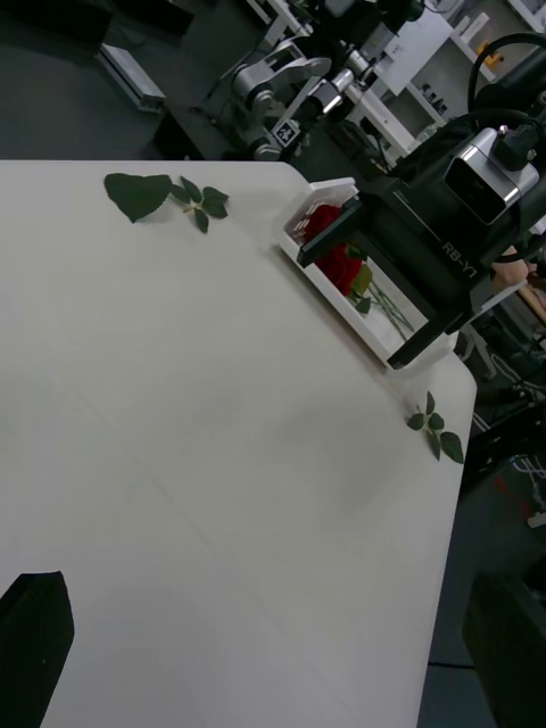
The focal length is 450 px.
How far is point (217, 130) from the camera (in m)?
2.492
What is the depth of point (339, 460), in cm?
57.8
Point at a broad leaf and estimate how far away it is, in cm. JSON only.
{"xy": [135, 198], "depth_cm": 59.1}
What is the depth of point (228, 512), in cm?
42.4
